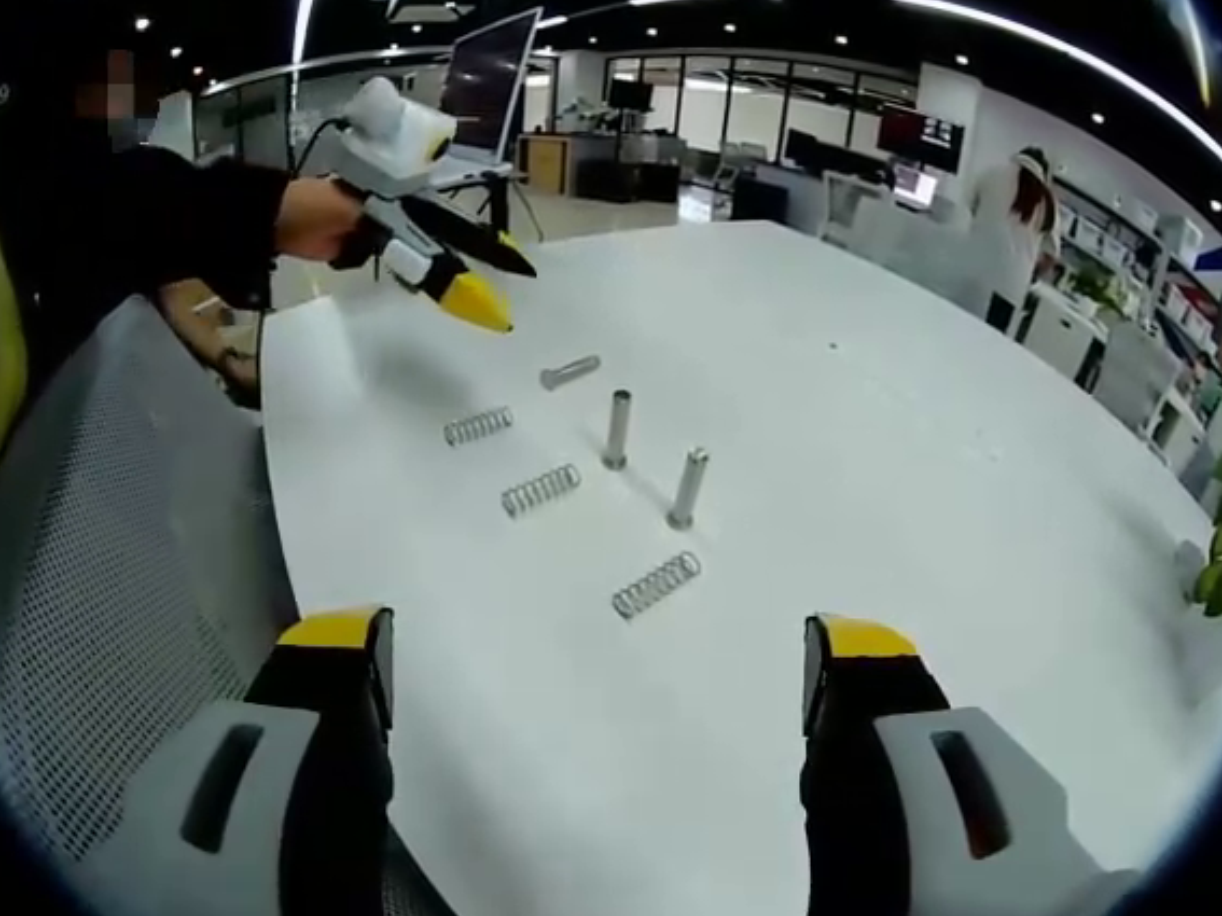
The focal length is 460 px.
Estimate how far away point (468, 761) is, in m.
0.158
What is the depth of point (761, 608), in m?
0.231
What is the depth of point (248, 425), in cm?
31.4
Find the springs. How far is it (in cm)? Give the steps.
Location: (544, 492)
Edge pixels: (503, 508), (579, 472)
Size in the image = sqrt((579 - 503)**2 + (508 - 472)**2) = 84 px
True size ~ 5.8 cm
Distance = focal length * true size / size in the image = 460 * 5.8 / 84 = 31.8 cm
